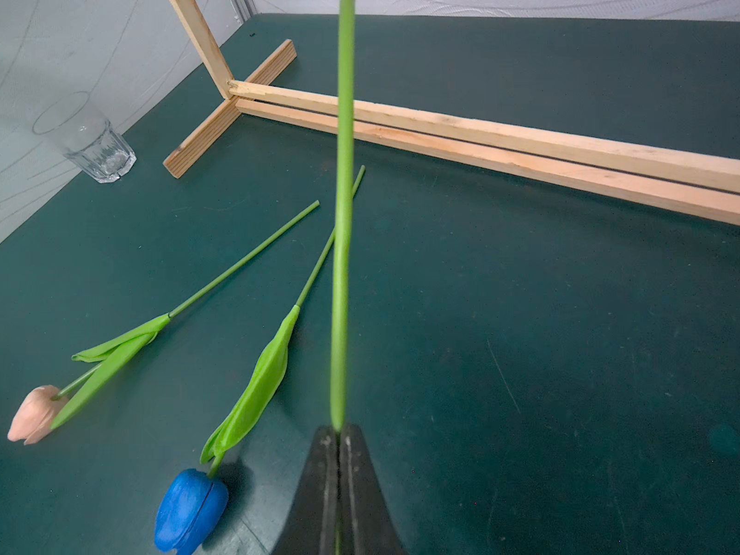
(1) Depth to the orange tulip seen at 39,409, please. I need it in inches. Leave out the unit.
Solution: 10
(2) Before I do anything, I need to know how wide the orange tulip seen at 39,409 is. I need it in inches. Leave out the unit.
Solution: 1
(3) Which of the two, the blue tulip seen at 193,503 or the stem seen at 313,205, is further from the camera?
Solution: stem
